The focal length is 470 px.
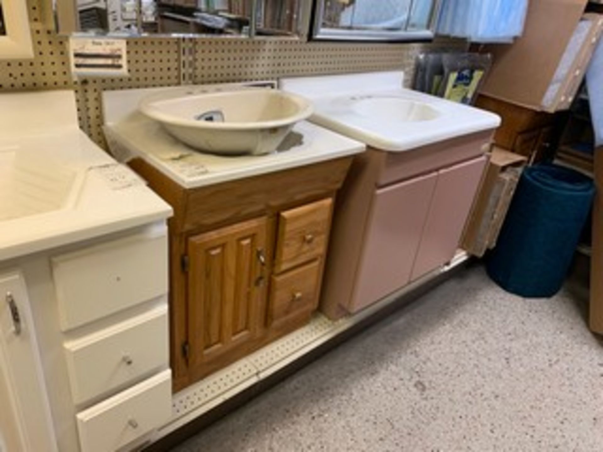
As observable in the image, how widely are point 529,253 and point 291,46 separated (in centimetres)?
148

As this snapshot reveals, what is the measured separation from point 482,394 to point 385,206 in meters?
0.83

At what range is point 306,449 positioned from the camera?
58.2 inches

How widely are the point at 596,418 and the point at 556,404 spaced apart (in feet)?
0.44

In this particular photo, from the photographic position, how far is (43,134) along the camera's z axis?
1213 millimetres

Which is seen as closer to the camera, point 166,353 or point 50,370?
point 50,370

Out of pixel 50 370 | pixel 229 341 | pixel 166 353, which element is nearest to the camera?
pixel 50 370

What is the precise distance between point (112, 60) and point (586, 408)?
1.99 meters

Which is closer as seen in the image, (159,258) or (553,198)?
(159,258)

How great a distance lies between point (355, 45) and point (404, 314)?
1.18m

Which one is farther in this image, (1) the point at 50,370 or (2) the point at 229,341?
(2) the point at 229,341

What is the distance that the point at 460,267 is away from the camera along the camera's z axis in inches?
97.1

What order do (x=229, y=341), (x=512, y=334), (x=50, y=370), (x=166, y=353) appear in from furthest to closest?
(x=512, y=334) > (x=229, y=341) > (x=166, y=353) > (x=50, y=370)

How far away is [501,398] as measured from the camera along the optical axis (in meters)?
1.76

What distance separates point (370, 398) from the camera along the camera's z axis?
1.69 m

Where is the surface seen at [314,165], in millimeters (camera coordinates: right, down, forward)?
(37, -172, 1346)

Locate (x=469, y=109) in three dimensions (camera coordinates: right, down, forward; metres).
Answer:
(0.67, -0.47, 1.89)

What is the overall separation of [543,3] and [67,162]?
2.04m

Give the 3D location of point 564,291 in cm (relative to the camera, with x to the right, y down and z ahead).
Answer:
(136, 34, 245)

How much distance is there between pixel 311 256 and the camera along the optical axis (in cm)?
158

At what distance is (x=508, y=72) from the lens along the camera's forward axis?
7.25 ft

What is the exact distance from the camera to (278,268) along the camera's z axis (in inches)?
58.6

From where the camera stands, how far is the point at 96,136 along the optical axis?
136 centimetres
